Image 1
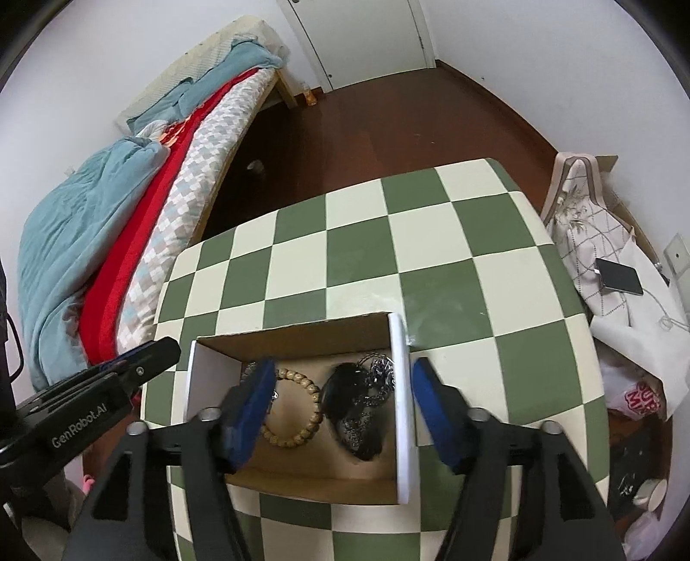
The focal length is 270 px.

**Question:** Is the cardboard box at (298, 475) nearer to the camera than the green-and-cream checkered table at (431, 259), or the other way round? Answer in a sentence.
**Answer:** In this photo, of the green-and-cream checkered table at (431, 259) and the cardboard box at (298, 475), the one closer to the camera is the cardboard box.

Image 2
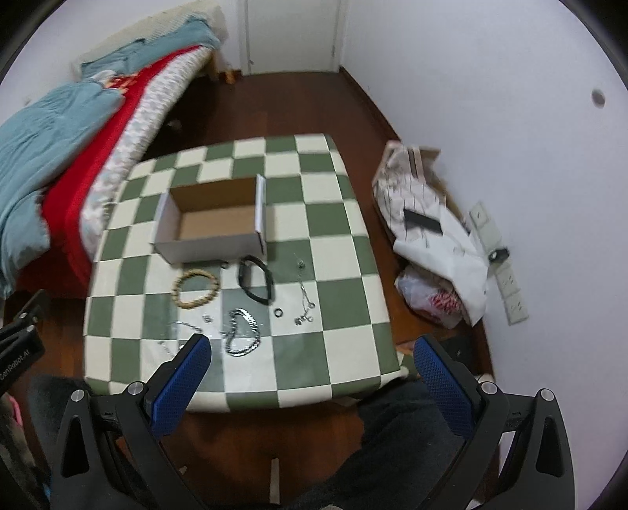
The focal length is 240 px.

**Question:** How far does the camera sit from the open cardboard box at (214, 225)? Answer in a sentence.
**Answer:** The depth at the open cardboard box at (214, 225) is 40.4 cm.

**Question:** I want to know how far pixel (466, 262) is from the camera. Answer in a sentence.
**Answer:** Seen from the camera, pixel (466, 262) lies at a depth of 61.9 cm.

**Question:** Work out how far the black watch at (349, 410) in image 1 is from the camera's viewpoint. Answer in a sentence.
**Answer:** Looking through the camera, the black watch at (349, 410) in image 1 is about 20.3 cm away.

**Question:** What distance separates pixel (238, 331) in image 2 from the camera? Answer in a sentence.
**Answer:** The z-distance from the camera to pixel (238, 331) in image 2 is 33.0 cm.

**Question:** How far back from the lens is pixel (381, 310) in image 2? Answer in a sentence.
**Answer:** Relative to the camera, pixel (381, 310) in image 2 sits at a depth of 35.9 cm.

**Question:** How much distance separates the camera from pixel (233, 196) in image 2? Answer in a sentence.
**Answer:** Relative to the camera, pixel (233, 196) in image 2 sits at a depth of 40.4 cm.

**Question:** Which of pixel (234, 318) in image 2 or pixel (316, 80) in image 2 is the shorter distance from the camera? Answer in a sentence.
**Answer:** Checking pixel (234, 318) in image 2 against pixel (316, 80) in image 2, the one with less depth is pixel (234, 318) in image 2.

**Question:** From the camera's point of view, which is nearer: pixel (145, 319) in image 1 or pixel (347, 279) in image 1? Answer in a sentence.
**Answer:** Measured from the camera, the closer of pixel (145, 319) in image 1 and pixel (347, 279) in image 1 is pixel (347, 279) in image 1.

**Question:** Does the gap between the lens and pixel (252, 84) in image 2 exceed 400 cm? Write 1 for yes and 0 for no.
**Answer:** 0

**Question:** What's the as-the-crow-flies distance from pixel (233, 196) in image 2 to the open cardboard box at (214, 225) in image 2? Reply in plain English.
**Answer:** Straight-line distance, pixel (233, 196) in image 2 to the open cardboard box at (214, 225) in image 2: 6.1 cm.

